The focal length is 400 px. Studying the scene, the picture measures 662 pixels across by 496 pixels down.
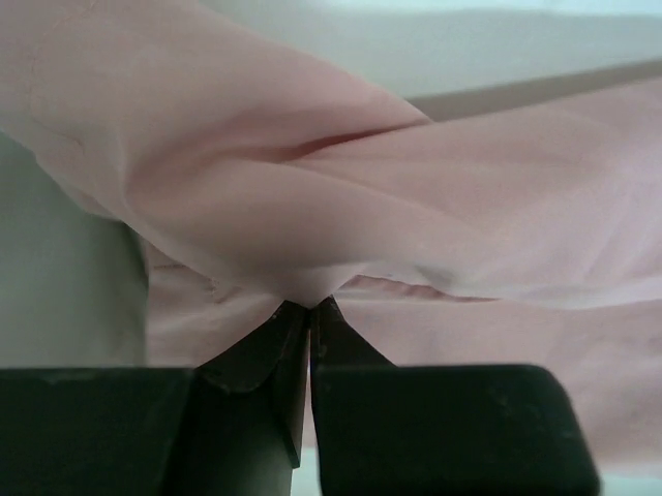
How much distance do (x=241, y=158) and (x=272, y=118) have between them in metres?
0.016

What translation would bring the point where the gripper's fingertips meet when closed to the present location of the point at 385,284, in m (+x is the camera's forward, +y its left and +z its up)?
(0.016, -0.030, 0.004)

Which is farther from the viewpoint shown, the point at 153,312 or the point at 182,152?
the point at 153,312

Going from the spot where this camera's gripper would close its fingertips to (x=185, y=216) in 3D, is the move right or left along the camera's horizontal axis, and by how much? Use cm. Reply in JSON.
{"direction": "left", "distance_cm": 3.9}

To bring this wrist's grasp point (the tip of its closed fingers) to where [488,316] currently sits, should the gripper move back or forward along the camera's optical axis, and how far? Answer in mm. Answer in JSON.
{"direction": "forward", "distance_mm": 25}

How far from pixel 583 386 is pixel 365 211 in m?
0.145

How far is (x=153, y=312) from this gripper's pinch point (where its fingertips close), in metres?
0.068

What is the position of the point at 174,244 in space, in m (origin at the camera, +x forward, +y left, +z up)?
(0.135, 0.050, 0.003)

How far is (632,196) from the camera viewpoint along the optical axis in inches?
5.39

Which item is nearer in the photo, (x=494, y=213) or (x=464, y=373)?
(x=464, y=373)

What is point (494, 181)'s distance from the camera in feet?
0.433

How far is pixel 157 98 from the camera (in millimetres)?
112

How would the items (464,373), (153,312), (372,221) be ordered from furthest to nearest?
(153,312), (372,221), (464,373)

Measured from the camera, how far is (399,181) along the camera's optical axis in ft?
0.430

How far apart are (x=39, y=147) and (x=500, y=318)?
183mm

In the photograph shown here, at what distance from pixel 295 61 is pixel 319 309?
0.070m

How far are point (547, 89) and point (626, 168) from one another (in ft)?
0.125

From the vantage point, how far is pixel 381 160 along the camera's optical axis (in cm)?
13.1

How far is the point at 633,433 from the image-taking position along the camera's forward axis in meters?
0.194

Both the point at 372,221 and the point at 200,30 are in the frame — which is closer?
the point at 200,30

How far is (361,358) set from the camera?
0.081m

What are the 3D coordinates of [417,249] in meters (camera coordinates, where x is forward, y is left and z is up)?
(0.135, -0.031, 0.001)

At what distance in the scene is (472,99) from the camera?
0.429 ft

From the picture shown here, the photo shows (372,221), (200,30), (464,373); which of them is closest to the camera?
(464,373)

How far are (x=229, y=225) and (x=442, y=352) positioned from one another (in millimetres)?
110

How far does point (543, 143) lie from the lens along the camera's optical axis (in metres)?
0.131

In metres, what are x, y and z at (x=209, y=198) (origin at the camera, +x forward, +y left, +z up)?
(0.126, 0.035, 0.017)
